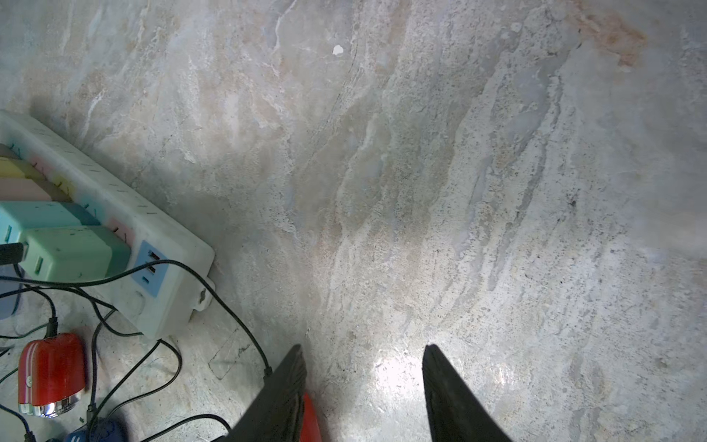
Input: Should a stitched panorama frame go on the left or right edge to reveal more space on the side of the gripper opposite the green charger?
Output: right
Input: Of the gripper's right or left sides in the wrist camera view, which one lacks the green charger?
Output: right
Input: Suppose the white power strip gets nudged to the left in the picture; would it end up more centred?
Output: no
